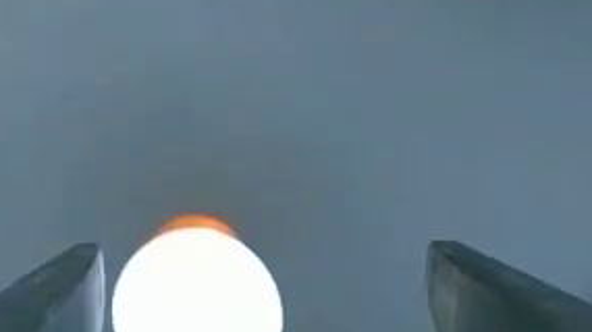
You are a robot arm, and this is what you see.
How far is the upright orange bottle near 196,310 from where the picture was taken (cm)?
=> 18.5 centimeters
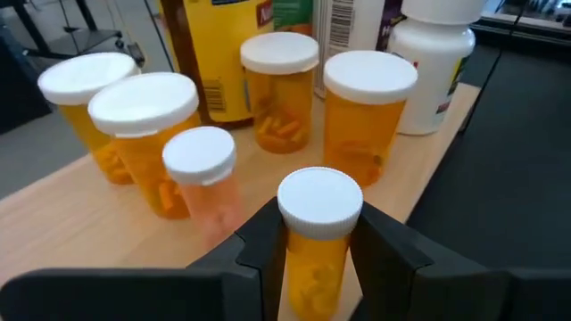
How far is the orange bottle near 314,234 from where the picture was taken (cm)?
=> 8.8 centimeters
